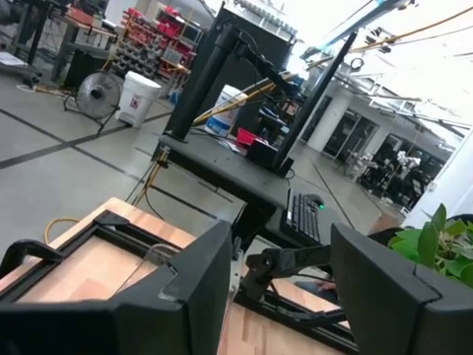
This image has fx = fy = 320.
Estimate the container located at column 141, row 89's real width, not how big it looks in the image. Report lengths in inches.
13.3 inches
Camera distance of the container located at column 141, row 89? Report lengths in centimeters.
361.8 centimeters
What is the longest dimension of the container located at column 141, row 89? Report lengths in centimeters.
55.7 centimeters
